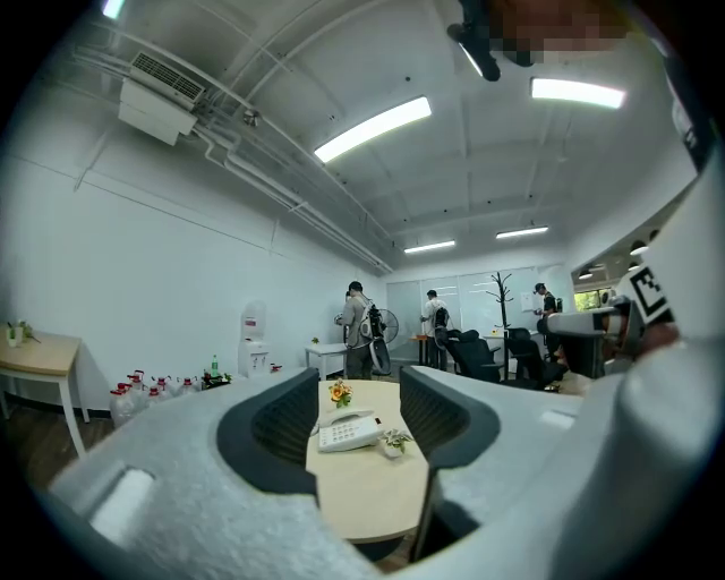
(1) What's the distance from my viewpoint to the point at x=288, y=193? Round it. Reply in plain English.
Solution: 199 cm.
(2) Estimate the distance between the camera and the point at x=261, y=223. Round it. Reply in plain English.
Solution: Estimated at 221 cm.
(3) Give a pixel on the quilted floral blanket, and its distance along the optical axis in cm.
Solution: I'd need a view that shows the quilted floral blanket, and this one doesn't.
